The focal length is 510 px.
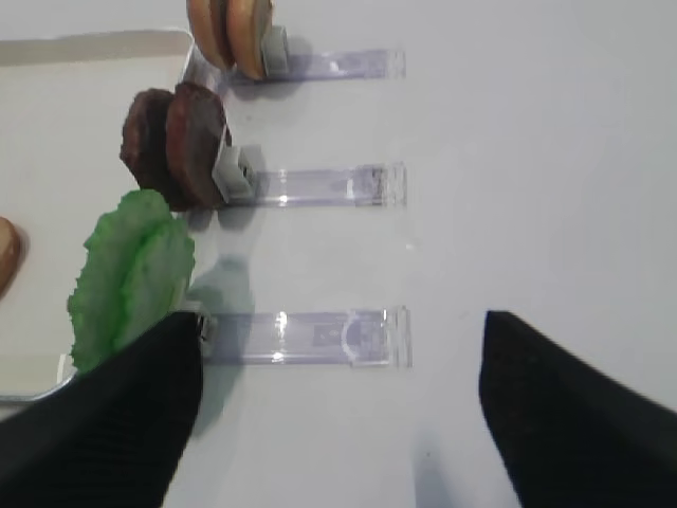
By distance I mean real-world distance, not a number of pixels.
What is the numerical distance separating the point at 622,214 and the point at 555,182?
4.9cm

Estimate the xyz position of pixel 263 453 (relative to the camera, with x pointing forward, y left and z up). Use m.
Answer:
(0.304, 0.045, -0.126)

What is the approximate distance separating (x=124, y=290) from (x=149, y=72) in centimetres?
33.1

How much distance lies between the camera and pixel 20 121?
0.495 meters

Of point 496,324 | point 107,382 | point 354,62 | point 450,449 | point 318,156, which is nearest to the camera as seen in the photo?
point 107,382

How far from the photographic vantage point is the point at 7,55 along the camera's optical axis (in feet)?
1.778

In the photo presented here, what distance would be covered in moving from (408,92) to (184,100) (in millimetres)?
203

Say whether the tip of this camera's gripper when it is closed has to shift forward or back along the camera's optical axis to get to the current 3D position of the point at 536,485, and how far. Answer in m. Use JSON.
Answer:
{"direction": "back", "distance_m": 0.029}

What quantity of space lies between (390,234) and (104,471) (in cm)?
30.9

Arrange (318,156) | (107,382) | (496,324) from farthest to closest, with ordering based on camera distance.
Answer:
1. (318,156)
2. (496,324)
3. (107,382)

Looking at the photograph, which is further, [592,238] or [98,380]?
[592,238]

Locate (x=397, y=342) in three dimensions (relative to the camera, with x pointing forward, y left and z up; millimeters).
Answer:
(329, -35, -67)

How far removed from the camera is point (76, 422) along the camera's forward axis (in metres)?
0.073

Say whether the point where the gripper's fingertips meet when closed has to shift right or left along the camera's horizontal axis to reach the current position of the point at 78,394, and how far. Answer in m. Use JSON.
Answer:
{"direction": "left", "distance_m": 0.041}

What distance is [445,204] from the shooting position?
0.384 meters

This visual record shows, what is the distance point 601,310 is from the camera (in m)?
0.325

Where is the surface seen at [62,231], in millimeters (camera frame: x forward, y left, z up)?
(413, 221, 5)

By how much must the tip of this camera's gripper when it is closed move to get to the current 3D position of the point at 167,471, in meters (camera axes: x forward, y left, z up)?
(-0.019, 0.034, -0.021)

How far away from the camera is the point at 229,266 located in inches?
14.86

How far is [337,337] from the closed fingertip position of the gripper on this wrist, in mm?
218

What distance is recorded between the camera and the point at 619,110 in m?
0.414

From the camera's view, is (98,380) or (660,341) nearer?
(98,380)

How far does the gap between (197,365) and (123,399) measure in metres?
0.036

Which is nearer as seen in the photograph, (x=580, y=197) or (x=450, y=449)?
(x=450, y=449)

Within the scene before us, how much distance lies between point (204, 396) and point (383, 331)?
0.120 metres

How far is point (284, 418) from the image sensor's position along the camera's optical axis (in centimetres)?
31.3

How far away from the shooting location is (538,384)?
9.1 cm
